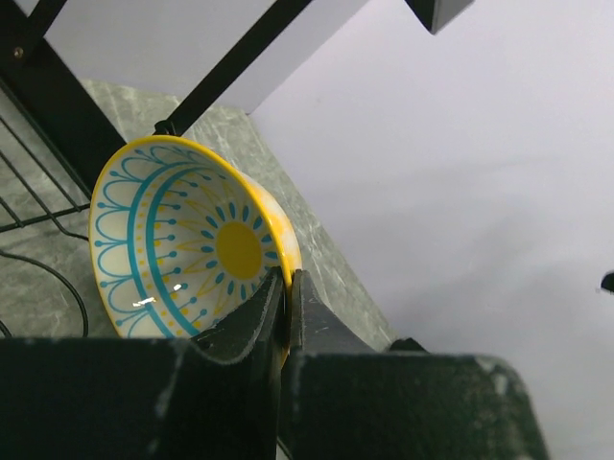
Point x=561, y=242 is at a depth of 50.9 centimeters.
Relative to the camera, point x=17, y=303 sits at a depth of 19.4 centimeters.
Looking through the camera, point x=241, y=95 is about 55.4 centimeters away.
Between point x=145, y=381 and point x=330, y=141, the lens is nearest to point x=145, y=381.
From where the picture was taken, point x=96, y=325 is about 22.0 centimeters away.
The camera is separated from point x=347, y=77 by 56.4 centimeters.
